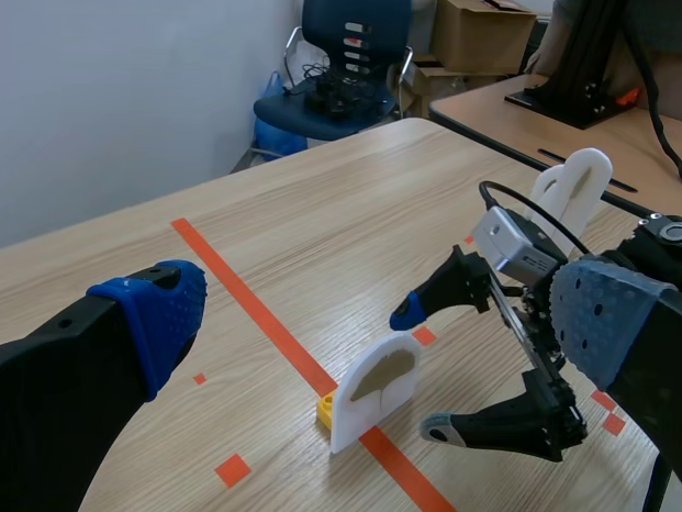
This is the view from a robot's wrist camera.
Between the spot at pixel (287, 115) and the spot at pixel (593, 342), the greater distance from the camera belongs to the spot at pixel (287, 115).
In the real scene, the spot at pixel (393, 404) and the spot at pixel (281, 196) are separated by 335 millimetres, point to point.
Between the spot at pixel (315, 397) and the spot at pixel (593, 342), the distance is 299 millimetres.
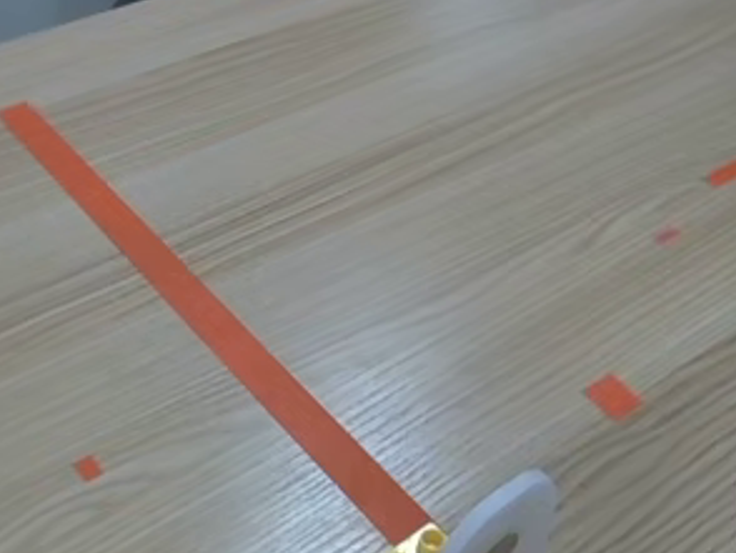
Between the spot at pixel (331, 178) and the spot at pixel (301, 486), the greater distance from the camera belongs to the spot at pixel (331, 178).
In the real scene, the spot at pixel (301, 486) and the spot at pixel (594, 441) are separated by 118 millimetres, point to point.
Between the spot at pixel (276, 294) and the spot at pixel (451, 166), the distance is 130 millimetres.
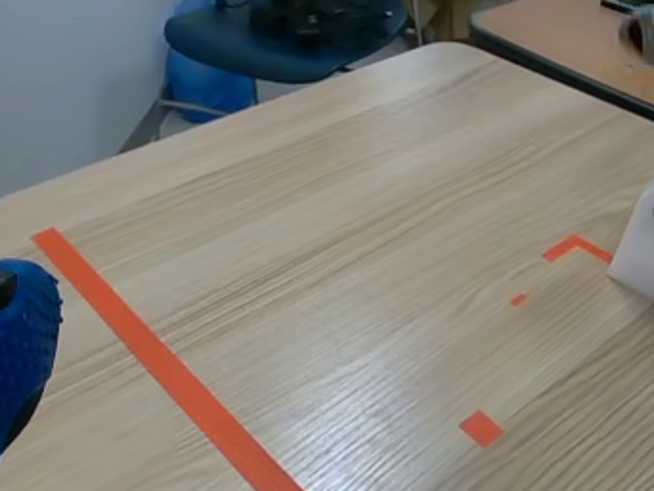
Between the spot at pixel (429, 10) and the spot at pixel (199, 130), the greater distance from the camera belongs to the spot at pixel (429, 10).
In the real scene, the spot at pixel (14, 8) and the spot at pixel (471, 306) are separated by 1196 millimetres, point to point.
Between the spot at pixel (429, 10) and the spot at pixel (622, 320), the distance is 1838 millimetres.
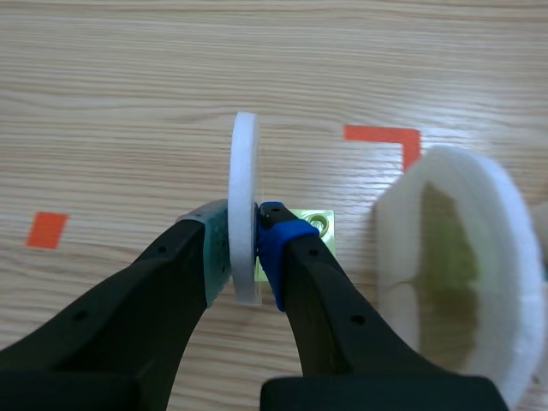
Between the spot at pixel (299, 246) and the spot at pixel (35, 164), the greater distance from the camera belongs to the spot at pixel (35, 164).
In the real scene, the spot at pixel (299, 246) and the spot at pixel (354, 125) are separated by 128 millimetres, point to point.
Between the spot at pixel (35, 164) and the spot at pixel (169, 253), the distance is 169 millimetres.
